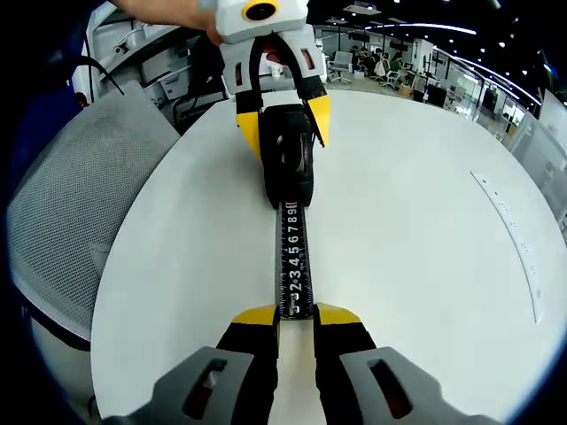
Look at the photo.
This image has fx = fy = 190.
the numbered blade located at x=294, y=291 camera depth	11.5 cm
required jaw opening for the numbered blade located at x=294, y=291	2.3 cm
